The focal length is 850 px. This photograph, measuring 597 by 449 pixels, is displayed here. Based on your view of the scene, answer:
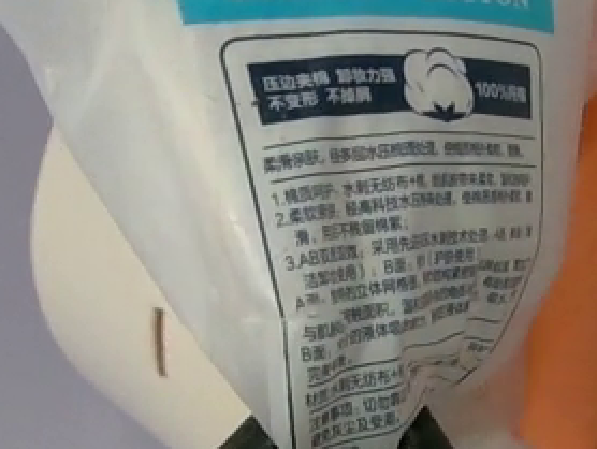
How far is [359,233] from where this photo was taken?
0.375ft

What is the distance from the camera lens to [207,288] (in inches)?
4.60

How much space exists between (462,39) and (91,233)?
199 mm

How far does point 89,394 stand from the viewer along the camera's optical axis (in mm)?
429

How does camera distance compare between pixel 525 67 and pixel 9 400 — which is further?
pixel 9 400

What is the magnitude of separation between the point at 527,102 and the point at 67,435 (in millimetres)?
349

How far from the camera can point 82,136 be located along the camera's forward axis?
125mm

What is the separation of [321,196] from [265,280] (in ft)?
0.044

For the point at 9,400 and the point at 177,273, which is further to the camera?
the point at 9,400

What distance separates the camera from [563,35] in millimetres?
137

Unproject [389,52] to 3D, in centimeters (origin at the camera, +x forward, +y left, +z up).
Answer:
(12.0, -1.3, 2.4)

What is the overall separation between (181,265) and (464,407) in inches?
1.98

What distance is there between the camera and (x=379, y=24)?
120 millimetres

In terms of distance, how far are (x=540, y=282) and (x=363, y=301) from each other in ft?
0.117

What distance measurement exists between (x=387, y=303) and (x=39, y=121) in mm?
332

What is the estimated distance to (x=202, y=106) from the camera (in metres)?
0.112

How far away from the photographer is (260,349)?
0.366 ft

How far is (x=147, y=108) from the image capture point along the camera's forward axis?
0.383ft

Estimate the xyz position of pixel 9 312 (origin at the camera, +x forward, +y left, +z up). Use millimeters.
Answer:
(403, 133, -42)

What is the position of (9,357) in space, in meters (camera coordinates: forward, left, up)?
(0.402, 0.134, -0.063)
